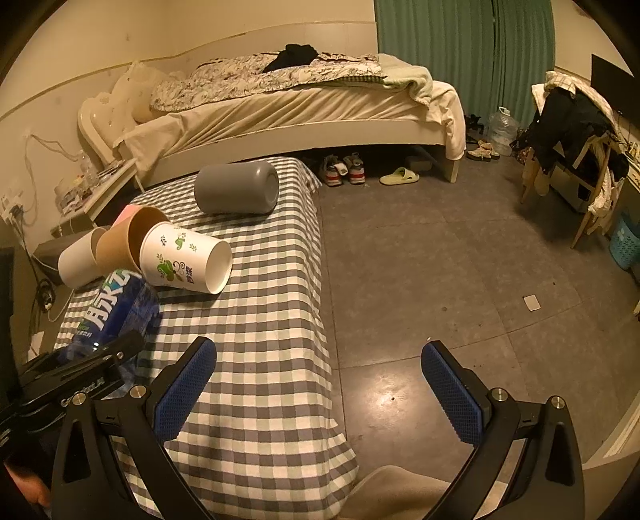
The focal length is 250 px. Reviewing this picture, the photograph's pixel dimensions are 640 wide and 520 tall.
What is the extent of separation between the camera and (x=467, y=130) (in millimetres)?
2124

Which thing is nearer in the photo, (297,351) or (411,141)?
(297,351)

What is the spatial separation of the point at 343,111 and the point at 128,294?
1168 mm

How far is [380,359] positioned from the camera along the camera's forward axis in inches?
26.82

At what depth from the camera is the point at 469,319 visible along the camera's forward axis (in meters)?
0.721

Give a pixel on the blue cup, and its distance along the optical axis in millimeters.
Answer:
[120,312], 155 millimeters

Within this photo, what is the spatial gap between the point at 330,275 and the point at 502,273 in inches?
28.75

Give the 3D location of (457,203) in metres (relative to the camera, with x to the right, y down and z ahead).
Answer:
(0.748, -0.356, 1.160)

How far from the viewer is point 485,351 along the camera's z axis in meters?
0.633

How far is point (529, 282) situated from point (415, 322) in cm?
60.5

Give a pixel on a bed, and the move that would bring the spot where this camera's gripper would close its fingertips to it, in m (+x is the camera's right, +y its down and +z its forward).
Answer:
[300,112], offset (-0.092, -0.771, 0.863)

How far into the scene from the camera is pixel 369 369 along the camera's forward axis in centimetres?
66.5

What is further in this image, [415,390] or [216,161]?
[216,161]

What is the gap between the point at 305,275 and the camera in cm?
24.9

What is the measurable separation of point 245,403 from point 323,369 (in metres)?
0.077

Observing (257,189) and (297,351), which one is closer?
(297,351)

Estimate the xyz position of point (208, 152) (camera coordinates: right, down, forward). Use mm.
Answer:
(-555, -580, 1044)

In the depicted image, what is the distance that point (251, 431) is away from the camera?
147mm

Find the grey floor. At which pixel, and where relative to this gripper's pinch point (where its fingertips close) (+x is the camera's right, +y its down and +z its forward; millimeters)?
(440, 260), offset (484, -69, 780)

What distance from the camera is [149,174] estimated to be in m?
1.067
